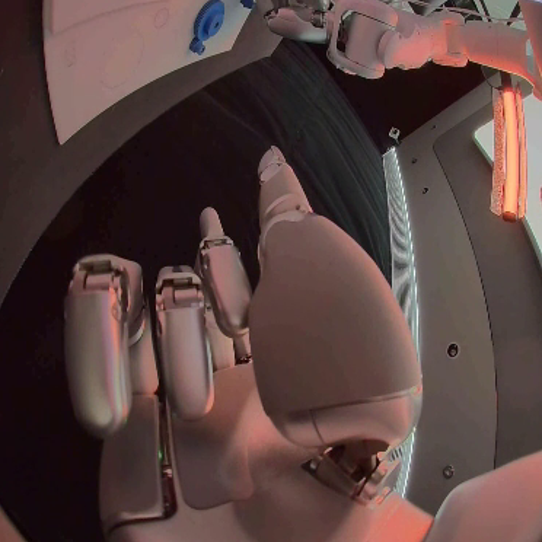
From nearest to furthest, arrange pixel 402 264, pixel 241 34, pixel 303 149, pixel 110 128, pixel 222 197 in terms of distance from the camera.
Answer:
1. pixel 110 128
2. pixel 241 34
3. pixel 222 197
4. pixel 303 149
5. pixel 402 264

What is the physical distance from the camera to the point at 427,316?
1.18m

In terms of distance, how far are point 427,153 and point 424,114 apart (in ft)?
2.43

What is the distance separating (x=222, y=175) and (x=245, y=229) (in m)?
0.17

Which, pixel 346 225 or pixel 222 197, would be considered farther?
pixel 346 225

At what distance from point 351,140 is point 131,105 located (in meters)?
2.03

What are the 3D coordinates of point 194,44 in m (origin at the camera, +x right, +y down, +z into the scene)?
(-0.119, -0.279, 0.206)

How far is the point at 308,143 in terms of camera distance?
1.09 m

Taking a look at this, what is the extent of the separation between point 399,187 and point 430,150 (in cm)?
60.8

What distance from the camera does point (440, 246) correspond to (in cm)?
130.6

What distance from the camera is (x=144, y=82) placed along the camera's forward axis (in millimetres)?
186

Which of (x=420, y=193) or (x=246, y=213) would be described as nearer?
(x=246, y=213)

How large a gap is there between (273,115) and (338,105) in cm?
143.9

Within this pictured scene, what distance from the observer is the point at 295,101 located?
1121 millimetres

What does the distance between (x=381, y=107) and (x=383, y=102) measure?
7.1 cm

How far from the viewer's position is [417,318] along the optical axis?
4.043ft

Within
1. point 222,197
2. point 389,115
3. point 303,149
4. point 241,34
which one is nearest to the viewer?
point 241,34

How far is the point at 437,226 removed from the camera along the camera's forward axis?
1399 millimetres

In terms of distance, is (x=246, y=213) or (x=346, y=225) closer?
(x=246, y=213)

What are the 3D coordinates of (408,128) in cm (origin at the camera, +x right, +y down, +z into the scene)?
(214.1, -168.5, 224.4)

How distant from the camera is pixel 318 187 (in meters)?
1.05

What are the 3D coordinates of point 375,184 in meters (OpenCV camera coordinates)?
(1.128, -0.725, 1.847)

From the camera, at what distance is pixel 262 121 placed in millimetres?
825
